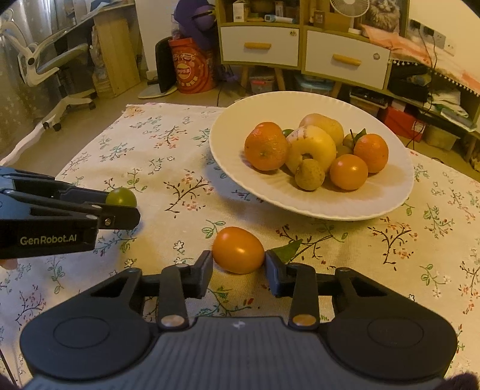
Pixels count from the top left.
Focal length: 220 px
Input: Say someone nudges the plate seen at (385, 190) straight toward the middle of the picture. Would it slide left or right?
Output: Left.
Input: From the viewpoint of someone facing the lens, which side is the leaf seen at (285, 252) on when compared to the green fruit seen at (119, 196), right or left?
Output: Left.
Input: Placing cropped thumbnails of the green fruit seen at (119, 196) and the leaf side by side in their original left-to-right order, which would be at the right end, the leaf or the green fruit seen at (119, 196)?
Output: The leaf.
